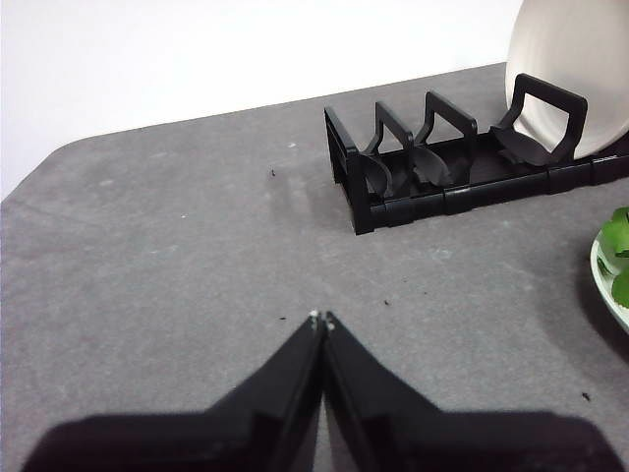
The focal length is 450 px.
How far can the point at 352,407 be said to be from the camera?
81 millimetres

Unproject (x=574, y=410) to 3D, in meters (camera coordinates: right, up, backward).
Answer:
(0.130, -0.090, -0.231)

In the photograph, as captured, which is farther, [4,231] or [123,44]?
[123,44]

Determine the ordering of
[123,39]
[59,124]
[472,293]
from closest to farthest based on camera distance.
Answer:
[472,293]
[123,39]
[59,124]

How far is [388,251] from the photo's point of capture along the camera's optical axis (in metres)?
0.37

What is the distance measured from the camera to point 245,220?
44.2 centimetres

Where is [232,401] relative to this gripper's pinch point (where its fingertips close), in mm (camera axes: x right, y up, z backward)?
(-16, -4, 50)

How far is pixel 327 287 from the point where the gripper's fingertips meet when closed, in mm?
208

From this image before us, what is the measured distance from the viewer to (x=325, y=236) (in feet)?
1.31

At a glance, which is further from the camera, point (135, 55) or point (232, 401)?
point (135, 55)

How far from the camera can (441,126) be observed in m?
0.58

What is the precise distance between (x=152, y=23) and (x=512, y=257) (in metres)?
0.62

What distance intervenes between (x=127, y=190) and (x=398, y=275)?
0.37m

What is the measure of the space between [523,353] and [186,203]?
1.209ft

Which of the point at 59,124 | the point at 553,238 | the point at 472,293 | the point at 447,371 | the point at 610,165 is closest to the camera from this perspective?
the point at 447,371

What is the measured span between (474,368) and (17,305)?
36.5 centimetres

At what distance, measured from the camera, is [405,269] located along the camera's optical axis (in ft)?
1.13

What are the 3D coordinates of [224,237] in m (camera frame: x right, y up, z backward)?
(-0.092, -0.001, -0.422)

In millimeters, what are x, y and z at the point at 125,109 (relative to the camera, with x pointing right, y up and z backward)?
(-320, 207, -731)

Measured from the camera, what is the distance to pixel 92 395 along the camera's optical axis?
284 mm

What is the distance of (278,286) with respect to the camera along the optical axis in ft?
1.15

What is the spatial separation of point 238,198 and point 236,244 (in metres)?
0.09

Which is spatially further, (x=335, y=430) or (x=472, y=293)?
(x=472, y=293)

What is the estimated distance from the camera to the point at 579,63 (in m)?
0.42

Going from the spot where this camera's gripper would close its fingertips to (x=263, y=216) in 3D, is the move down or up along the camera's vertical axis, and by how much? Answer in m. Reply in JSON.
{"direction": "up", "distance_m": 0.047}

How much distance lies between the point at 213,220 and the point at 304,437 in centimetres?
37.3

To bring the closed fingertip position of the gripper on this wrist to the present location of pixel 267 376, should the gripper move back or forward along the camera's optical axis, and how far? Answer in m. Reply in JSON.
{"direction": "back", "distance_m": 0.041}
